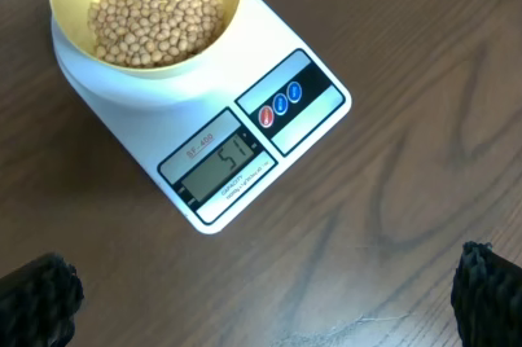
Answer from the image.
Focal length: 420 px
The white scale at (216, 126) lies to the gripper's left.
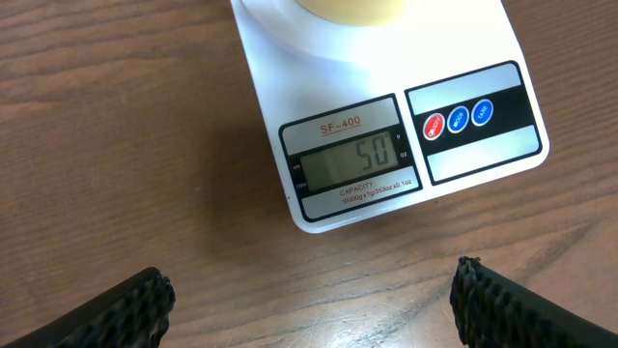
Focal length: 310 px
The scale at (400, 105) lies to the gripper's right.
